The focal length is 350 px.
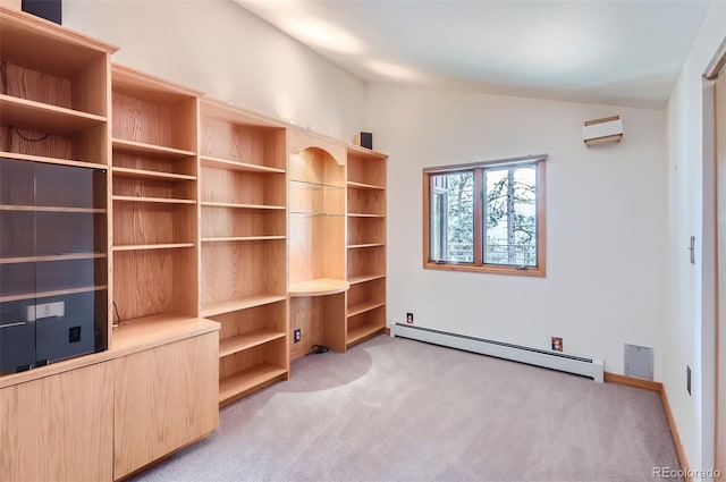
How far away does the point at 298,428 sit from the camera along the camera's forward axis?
232 centimetres

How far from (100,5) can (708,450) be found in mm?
4015

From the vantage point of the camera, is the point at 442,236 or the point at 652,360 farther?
the point at 442,236

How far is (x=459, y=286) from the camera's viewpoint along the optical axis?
12.8 feet

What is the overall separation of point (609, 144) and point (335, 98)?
2.79 meters

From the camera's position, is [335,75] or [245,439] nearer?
[245,439]

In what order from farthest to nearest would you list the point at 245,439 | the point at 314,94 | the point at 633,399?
1. the point at 314,94
2. the point at 633,399
3. the point at 245,439

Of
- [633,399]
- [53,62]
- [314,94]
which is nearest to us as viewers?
[53,62]

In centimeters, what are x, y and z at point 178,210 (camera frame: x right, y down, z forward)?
(-132, -22, 251)

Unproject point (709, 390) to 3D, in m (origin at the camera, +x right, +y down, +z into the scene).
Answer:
(1.55, 0.67, 1.56)

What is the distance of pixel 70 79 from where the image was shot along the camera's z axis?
79.7 inches

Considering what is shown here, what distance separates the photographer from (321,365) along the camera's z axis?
11.2 feet

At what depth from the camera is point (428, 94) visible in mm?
4051

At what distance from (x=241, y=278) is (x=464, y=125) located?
2.80 m

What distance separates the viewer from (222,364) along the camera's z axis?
2887mm

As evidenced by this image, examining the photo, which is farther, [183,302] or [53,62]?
[183,302]

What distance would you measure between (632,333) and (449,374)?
1.58 meters

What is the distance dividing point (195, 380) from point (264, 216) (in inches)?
59.7

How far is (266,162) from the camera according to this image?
10.3 ft

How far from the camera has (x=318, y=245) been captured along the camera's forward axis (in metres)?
3.92

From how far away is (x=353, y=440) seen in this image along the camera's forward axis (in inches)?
86.5

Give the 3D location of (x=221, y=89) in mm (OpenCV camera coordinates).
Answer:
(-1168, -1258, 2896)

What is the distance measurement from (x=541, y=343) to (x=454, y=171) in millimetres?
1990
